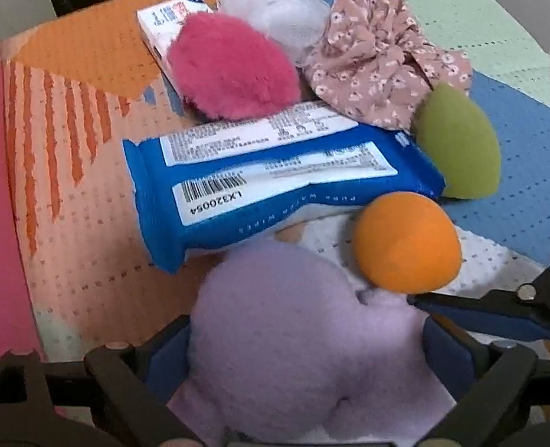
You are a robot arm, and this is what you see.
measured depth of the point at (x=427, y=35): 26.9 cm.
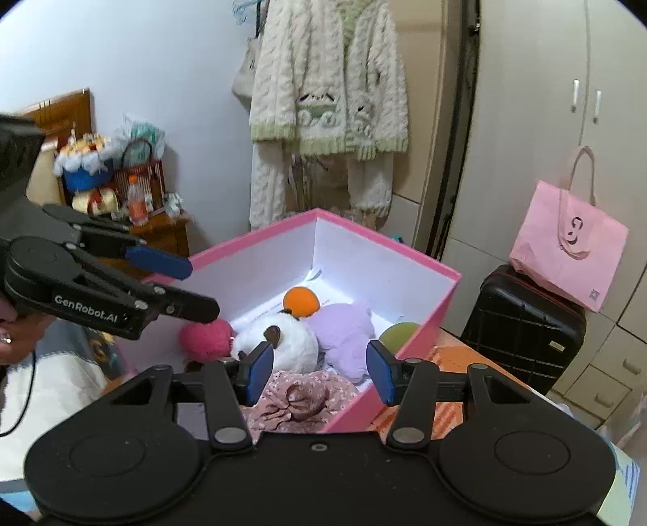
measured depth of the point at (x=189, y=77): 100.4 cm.
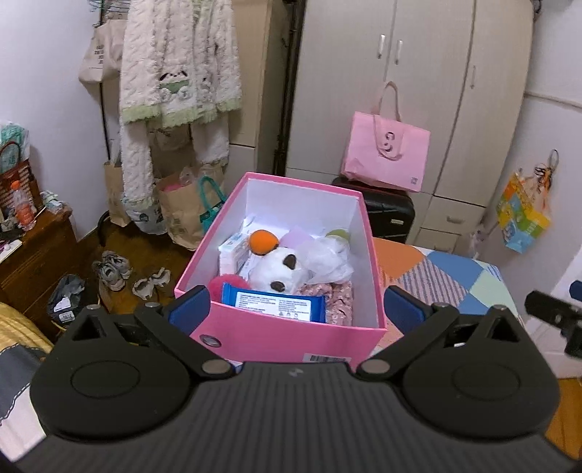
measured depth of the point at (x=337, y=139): 109.5 cm.
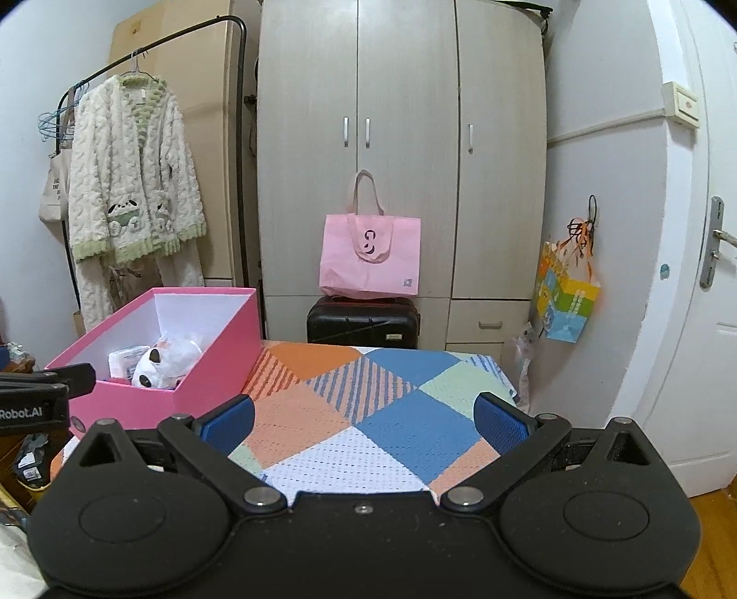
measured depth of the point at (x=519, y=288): 124.6 cm.
